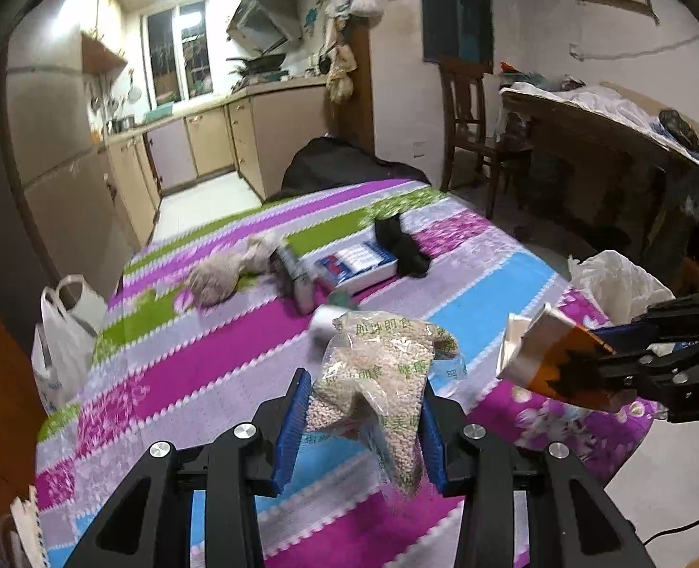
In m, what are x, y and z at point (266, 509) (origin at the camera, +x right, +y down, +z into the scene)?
(-0.056, 0.146, 0.145)

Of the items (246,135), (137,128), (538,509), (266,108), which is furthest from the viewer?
(137,128)

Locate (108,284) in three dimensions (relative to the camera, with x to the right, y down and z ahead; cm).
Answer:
(-83.6, -1.0, 76.7)

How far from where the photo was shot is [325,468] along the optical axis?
0.554 feet

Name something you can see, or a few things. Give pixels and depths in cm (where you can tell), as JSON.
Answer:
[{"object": "striped tablecloth", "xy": [208, 356], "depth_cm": 25.1}, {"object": "carton", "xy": [548, 356], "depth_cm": 12.5}, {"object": "white plastic bag", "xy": [615, 284]}]

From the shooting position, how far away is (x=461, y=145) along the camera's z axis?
5.076 feet

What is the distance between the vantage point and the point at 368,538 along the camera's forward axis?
0.13 m

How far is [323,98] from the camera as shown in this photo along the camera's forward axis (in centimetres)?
145.3

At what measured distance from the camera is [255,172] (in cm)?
172.5

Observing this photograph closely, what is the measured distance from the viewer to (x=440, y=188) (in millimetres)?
1847

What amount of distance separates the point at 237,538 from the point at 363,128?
167.7 centimetres

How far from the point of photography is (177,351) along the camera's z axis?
10.10 inches

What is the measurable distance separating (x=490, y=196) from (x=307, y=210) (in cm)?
138.1

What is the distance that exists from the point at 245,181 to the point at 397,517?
2733 mm

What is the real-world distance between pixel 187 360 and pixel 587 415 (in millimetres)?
366

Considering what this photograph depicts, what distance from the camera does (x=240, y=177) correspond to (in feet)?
8.44

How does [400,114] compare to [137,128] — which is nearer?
[400,114]

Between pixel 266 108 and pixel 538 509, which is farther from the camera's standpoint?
pixel 266 108
